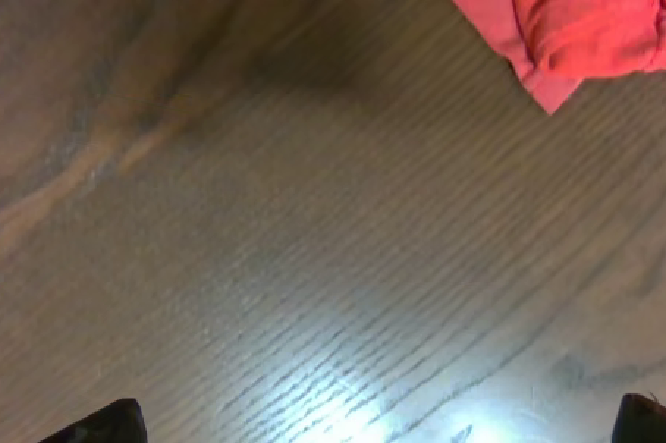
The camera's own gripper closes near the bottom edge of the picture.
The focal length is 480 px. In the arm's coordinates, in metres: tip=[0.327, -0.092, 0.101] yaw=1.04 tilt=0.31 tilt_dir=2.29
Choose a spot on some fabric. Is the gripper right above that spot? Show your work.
Fabric: pixel (571, 41)
Where the gripper would land: (350, 307)
Offset right in the image ≈ 0.085 m
Offset up in the image ≈ 0.108 m
Image right, in the arm's axes = (cos(yaw), sin(yaw)) = (cos(1.04), sin(1.04)) = (0.506, 0.862)
Image up, in the arm's axes = (-sin(yaw), cos(yaw)) = (-0.862, 0.506)
Move = offset right · image right + offset up · image up = 0.085 · (0.506, 0.862) + 0.108 · (-0.862, 0.506) = (-0.050, 0.128) m
New position = tip + move = (0.327, -0.092) + (-0.050, 0.128) = (0.277, 0.036) m
Length of the move = √((-0.050)² + 0.128²) = 0.137 m
Lined up (within 0.02 m)? 0.137 ≥ 0.02, so no
